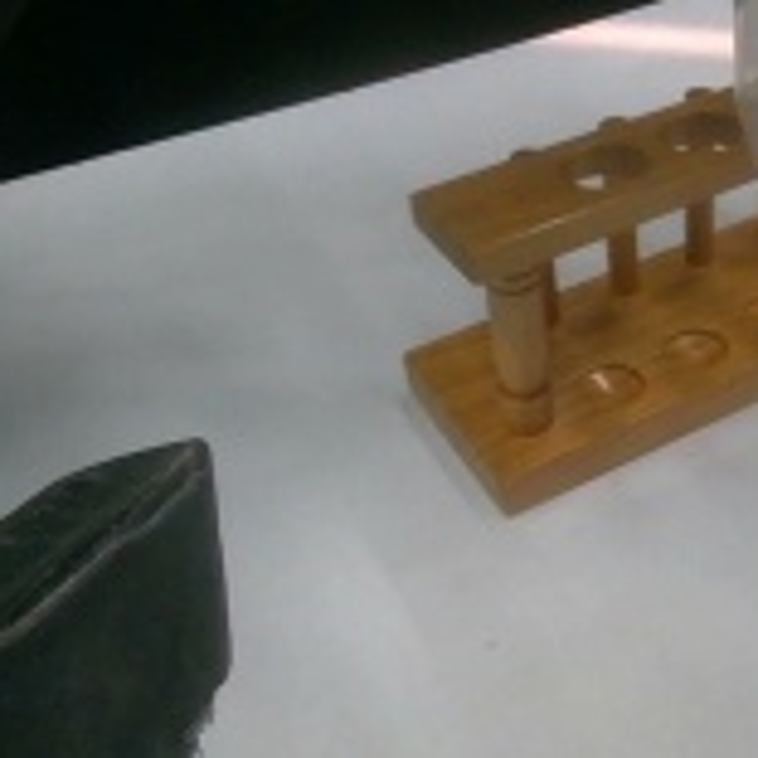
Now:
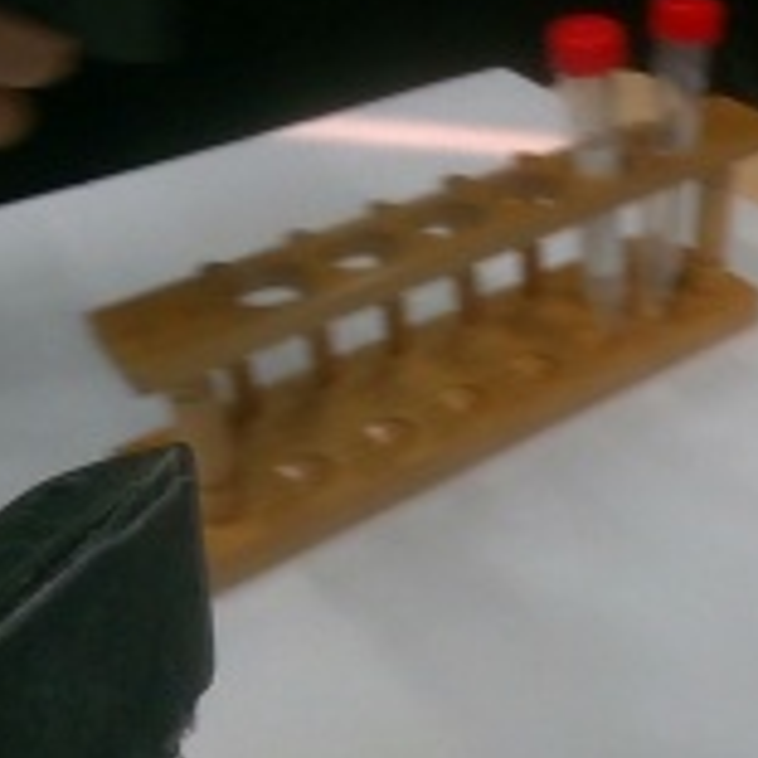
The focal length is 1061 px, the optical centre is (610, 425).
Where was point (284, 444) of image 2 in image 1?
[588, 353]
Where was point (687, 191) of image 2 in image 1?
out of view
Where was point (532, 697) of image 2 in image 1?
out of view
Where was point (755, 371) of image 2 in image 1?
out of view
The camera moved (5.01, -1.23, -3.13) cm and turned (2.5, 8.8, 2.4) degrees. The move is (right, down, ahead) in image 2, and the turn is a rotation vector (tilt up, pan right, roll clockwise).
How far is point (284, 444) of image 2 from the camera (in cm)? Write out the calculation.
In image 1: (588, 353)
Lens distortion: small
Corrected for the turn = (588, 353) rotated by (-2.5, -8.8, -2.4) degrees = (421, 403)
Parallax in x = 421 - 284 = 137 px
Pixels from centre = 421 - 610 = -189 px
Depth = (focal length × move right - pixels from centre × move ahead) / parallax = (1061 × 5.01 - (-189) × (-3.13)) / 137 = (5315.61 - 591.57) / 137 = 4724.04 / 137 = 34.5 cm
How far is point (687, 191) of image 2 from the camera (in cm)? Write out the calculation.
In image 1: out of view, so can't triangulate
Depth by eye ≈ 39.0 cm
